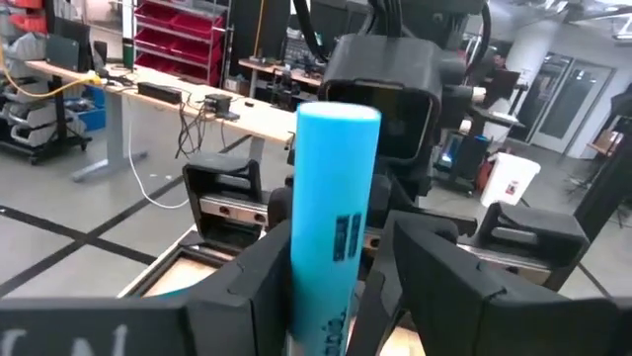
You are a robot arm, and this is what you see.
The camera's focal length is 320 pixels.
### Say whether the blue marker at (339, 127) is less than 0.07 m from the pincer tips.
yes

